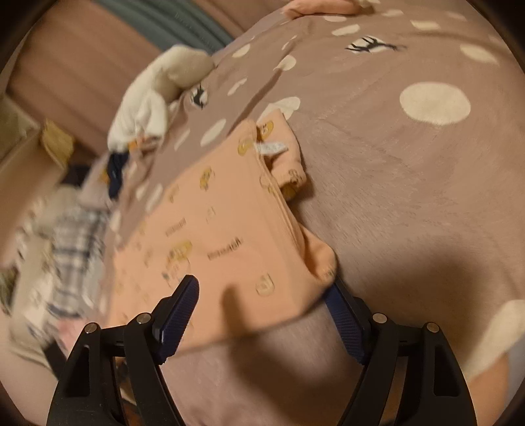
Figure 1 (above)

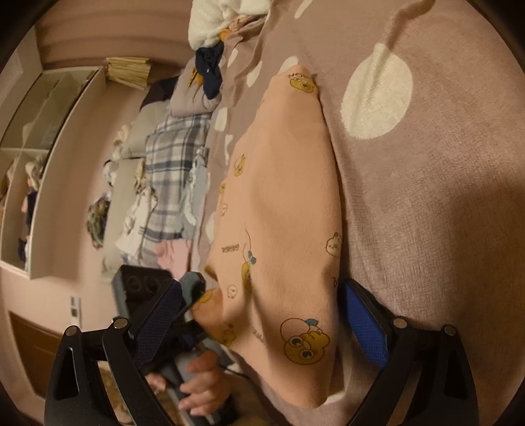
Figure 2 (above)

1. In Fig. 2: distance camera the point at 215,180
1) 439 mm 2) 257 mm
1
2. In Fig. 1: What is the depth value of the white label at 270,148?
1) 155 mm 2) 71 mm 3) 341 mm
1
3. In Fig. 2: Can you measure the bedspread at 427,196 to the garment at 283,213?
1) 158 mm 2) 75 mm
2
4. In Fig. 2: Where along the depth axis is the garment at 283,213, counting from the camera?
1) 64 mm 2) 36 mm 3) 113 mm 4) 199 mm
3
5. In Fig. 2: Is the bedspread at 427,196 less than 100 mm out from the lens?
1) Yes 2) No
1
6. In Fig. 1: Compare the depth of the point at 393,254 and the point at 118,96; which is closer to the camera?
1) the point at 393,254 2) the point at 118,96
1
